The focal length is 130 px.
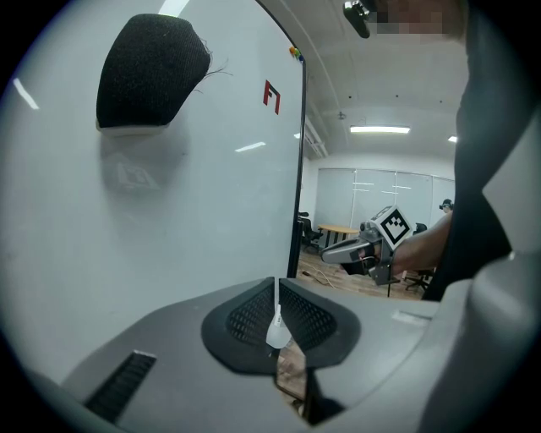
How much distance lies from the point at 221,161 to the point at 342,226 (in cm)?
374.9

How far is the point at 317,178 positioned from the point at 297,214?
3686 mm

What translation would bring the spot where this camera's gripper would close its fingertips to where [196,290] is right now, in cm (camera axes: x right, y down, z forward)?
(-9.9, 3.6, 1.8)

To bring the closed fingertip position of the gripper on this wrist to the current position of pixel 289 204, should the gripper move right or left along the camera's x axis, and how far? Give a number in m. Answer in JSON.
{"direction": "right", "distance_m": 0.033}

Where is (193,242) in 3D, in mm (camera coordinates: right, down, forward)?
(-84, 28, 122)

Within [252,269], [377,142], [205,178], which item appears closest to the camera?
[205,178]

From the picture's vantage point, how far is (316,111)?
2.222 meters

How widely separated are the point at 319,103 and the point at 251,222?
10.233ft

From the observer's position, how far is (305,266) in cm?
241.0

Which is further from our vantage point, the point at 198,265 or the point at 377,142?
the point at 377,142

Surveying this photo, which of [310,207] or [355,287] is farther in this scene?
[310,207]

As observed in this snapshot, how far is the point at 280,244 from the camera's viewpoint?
285mm

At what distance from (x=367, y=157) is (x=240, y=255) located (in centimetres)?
404.5

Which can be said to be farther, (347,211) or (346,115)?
(347,211)

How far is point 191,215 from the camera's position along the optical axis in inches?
4.64

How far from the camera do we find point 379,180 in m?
2.678

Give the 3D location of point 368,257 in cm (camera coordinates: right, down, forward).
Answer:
(19.9, 8.6, 22.1)

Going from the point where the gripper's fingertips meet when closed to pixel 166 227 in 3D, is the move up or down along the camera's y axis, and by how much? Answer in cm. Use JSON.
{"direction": "up", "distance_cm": 4.2}

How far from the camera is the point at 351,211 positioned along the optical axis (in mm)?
3129

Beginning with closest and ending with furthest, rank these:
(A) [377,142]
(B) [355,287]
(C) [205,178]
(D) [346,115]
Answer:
(C) [205,178] < (B) [355,287] < (D) [346,115] < (A) [377,142]

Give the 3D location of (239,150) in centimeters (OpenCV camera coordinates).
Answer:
(-4.3, -8.7, 15.7)

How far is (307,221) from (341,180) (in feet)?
5.166

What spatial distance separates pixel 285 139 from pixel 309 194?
361.0 cm

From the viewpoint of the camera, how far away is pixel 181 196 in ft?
0.350

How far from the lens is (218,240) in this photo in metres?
0.150

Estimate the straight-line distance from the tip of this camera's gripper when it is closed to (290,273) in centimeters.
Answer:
26.6

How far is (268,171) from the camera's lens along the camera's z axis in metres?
0.215
